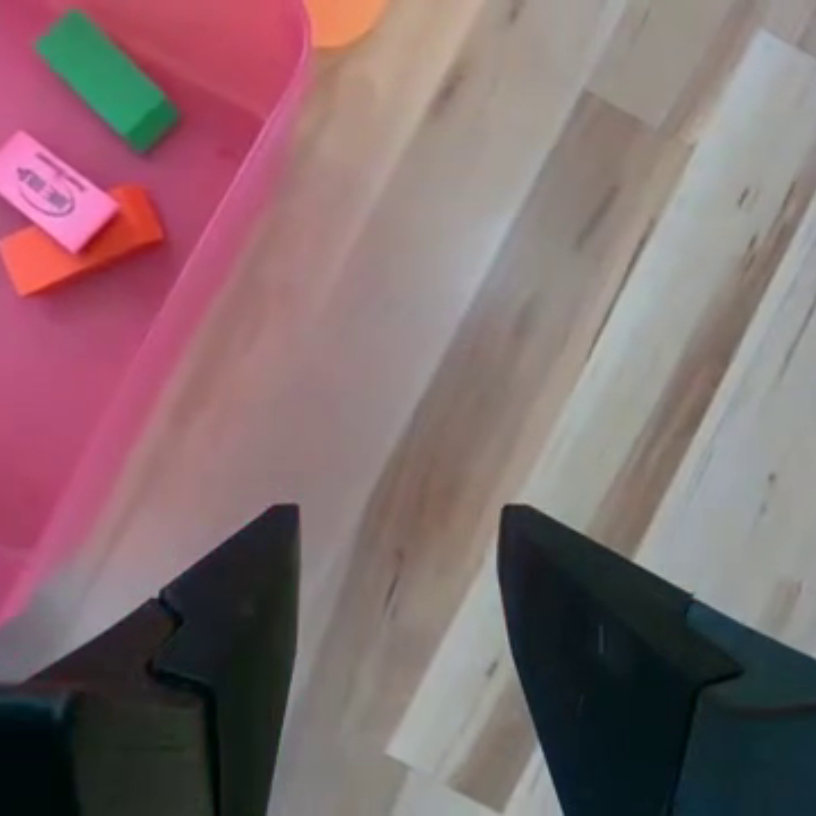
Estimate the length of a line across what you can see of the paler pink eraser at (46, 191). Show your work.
Real span ≈ 2.0 cm
Edges: (28, 215), (68, 166)
Span in the image = √((68 − 28)² + (215 − 166)²) = 63 px
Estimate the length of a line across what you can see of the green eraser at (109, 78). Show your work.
Real span ≈ 2.0 cm
Edges: (86, 102), (129, 59)
Span in the image = √((129 − 86)² + (102 − 59)²) = 61 px
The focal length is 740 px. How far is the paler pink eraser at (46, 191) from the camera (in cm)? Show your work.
Depth = focal length × real span ÷ span in the image = 740 × 2.0 ÷ 63 = 23.5 cm
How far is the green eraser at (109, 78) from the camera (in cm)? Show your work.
Depth = focal length × real span ÷ span in the image = 740 × 2.0 ÷ 61 = 24.3 cm
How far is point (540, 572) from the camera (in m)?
0.089
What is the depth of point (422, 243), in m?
0.246
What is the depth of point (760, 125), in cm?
25.1
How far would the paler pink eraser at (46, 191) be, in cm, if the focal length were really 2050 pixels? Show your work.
Depth = focal length × real span ÷ span in the image = 2050 × 2.0 ÷ 63 = 65.1 cm
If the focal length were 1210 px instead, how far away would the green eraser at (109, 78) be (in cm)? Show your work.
Depth = focal length × real span ÷ span in the image = 1210 × 2.0 ÷ 61 = 39.7 cm
